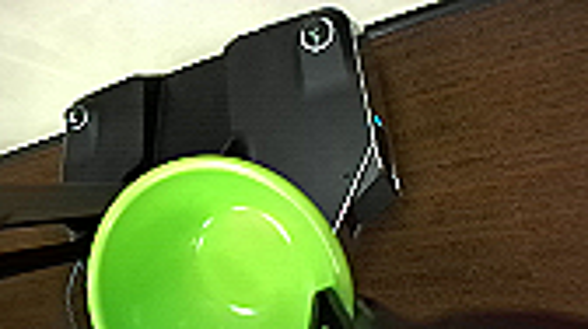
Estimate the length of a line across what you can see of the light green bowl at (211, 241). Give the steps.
Real size: about 11.8 cm
Opposite edges: (96, 241), (337, 241)
Apparent size = 337 - 96 = 241 px
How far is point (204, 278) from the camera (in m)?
0.175
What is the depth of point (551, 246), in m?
0.604
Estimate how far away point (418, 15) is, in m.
0.755
